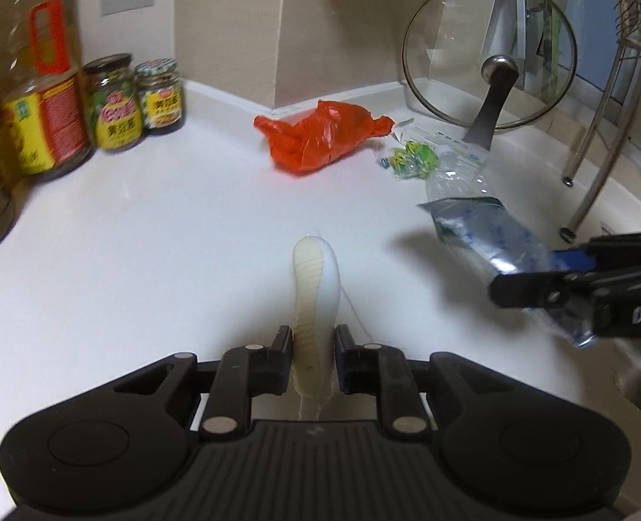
Question: Is pixel (x=391, y=218) out past 63 centimetres from the camera?
Answer: no

Question: Estimate depth: pixel (x=442, y=366). Answer in centimetres.
Answer: 8.9 centimetres

Question: pixel (x=461, y=227) further from lens than pixel (x=147, y=271)
Answer: no

